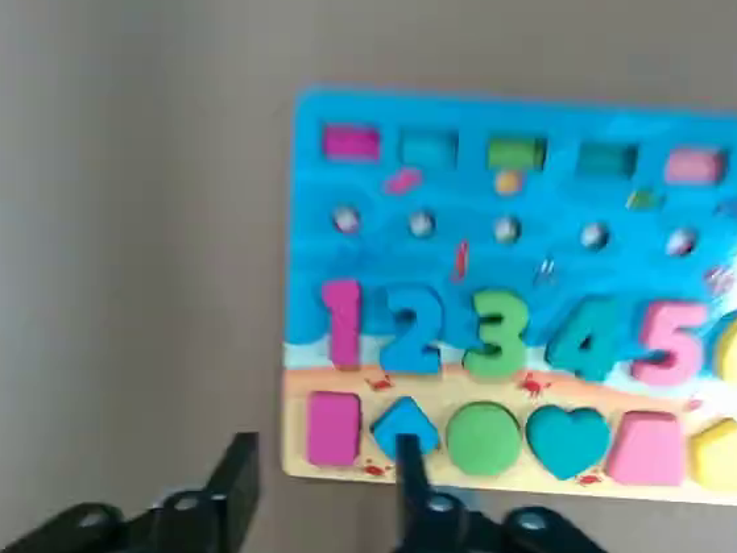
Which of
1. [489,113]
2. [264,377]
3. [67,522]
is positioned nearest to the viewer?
[67,522]

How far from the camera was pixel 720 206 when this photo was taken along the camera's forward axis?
22.1cm

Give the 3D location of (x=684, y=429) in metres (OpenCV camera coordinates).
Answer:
(0.148, 0.072, 0.238)

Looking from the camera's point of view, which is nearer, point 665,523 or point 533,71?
point 533,71

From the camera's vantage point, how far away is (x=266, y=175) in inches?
9.06

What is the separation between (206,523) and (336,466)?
0.150 metres

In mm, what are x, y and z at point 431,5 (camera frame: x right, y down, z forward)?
(27, -114, 219)

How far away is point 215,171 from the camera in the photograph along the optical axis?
230 millimetres

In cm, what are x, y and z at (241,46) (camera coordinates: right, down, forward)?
(-5.5, -10.0, 22.2)

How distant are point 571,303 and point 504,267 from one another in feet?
0.113

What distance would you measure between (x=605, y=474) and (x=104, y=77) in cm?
29.6

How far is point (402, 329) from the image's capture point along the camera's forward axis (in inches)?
9.12

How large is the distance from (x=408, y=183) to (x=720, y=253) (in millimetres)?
138

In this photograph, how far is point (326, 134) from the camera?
22.0 centimetres

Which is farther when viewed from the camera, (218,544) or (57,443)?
(57,443)

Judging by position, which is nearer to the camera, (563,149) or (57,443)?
(563,149)

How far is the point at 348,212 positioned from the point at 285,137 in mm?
44

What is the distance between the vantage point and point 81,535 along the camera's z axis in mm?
94

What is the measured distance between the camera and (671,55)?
0.221 metres

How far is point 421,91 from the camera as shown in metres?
0.224

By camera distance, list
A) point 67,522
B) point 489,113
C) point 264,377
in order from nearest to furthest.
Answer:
point 67,522 → point 489,113 → point 264,377

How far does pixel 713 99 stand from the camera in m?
0.223

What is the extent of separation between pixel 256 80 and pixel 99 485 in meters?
0.215
